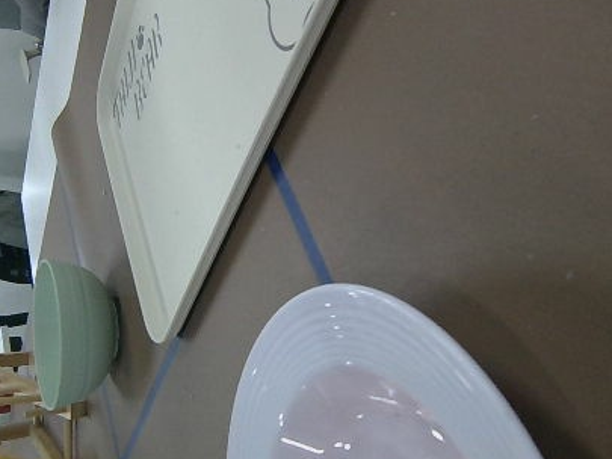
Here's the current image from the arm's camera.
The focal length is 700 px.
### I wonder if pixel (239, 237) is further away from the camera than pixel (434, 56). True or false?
True.

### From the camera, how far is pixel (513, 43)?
About 0.221 m.

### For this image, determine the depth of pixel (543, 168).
About 0.212 m.

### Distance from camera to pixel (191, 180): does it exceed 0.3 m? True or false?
True.

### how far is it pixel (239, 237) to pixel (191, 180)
About 0.080 m.

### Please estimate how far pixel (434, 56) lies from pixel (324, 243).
About 0.107 m.

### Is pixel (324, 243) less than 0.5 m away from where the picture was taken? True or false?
True.

